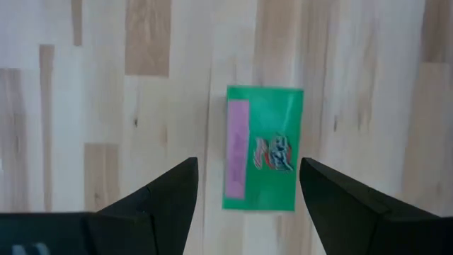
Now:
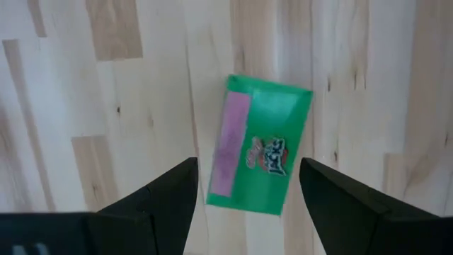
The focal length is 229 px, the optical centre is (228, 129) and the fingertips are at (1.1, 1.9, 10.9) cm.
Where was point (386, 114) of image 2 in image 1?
[386, 156]
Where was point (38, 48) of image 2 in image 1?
[71, 56]
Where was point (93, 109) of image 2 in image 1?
[112, 119]
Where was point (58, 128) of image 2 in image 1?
[73, 132]
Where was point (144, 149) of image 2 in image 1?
[154, 163]
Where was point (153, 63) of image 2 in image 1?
[176, 84]
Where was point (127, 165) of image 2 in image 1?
[134, 176]
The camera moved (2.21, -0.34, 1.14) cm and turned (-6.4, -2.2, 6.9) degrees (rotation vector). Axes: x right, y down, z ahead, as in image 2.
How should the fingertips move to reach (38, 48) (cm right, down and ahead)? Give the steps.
Same point in image 1: (71, 56)
Lens distortion: small
Without the rotation = (71, 56) rotated by (6.4, 2.2, -6.9) degrees = (69, 49)
Parallax in x = 69 - 38 = 31 px
Pixels from centre = 69 - 228 = -159 px
Depth = (focal length * move right - pixels from centre * move ahead) / parallax = (229 * 2.21 - (-159) * 1.14) / 31 = (506.09 - (-181.26)) / 31 = 687.35 / 31 = 22.2 cm
Right of the camera ≈ -18.7 cm
Down from the camera ≈ -8.0 cm
From the fingertips = (right, down, depth) - fingertips = (-18.7, -8.0, 22.2) - (1.1, 1.9, 10.9) = (-19.8, -9.9, 11.3) cm
If I closed now, would that point be between the fingertips? no
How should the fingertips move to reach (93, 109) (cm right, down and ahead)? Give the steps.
Same point in image 1: (112, 119)
Lens distortion: small
Without the rotation = (112, 119) rotated by (6.4, 2.2, -6.9) degrees = (120, 107)
Parallax in x = 120 - 93 = 27 px
Pixels from centre = 120 - 228 = -108 px
Depth = (focal length * move right - pixels from centre * move ahead) / parallax = (229 * 2.21 - (-108) * 1.14) / 27 = (506.09 - (-123.12)) / 27 = 629.21 / 27 = 23.3 cm
Right of the camera = (x - centre x) * depth / focal length = (93 - 228) * 23.3 / 229 = -13.7 cm
Down from the camera = (y - centre y) * depth / focal length = (109 - 129) * 23.3 / 229 = -2.0 cm
From the fingertips = (right, down, depth) - fingertips = (-13.7, -2.0, 23.3) - (1.1, 1.9, 10.9) = (-14.8, -3.9, 12.4) cm
If I closed now, would that point be between the fingertips? no
